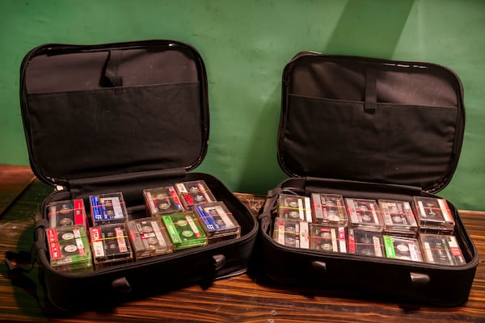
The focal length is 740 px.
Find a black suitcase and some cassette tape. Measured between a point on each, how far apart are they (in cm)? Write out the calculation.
Black suitcase: at (124, 156), depth ~ 158.3 cm
Cassette tape: at (441, 249), depth ~ 144.7 cm
Difference in the image plane ~ 66.8 cm
Depth difference = 158.3 - 144.7 = 13.6 cm
Straight-line distance = sqrt(difference in the image plane**2 + depth difference**2) = sqrt(66.8**2 + 13.6**2) = 68.2 cm
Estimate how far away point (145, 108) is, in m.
1.570
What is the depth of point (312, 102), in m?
1.580
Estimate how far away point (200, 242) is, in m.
1.415
